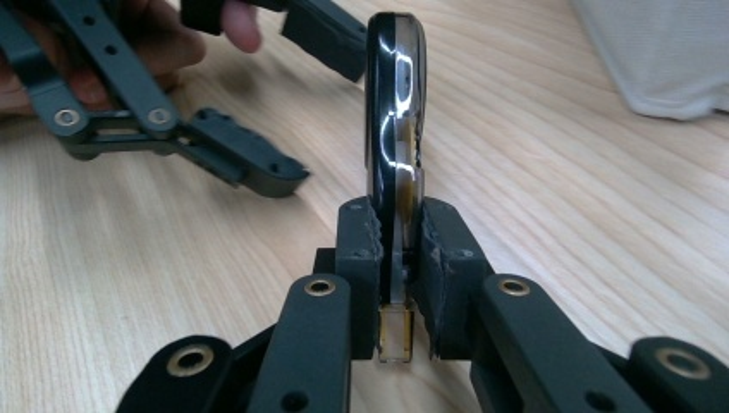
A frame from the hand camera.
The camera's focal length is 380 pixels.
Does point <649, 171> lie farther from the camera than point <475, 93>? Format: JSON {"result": false}
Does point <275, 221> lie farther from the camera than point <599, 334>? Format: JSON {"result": true}
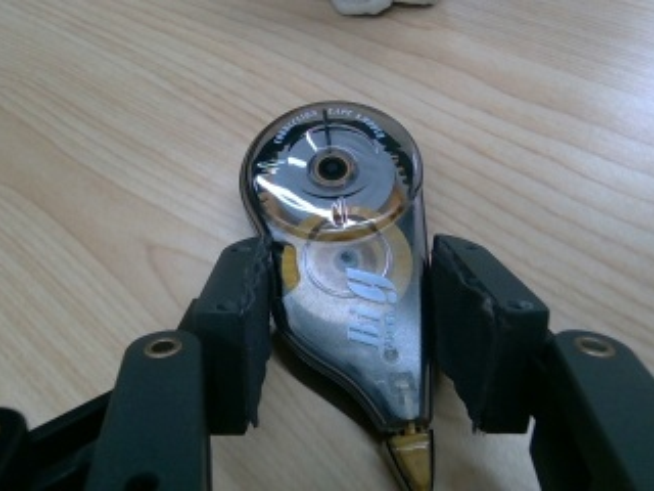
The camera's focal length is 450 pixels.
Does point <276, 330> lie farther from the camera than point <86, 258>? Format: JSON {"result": false}
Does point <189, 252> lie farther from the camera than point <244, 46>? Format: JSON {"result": false}
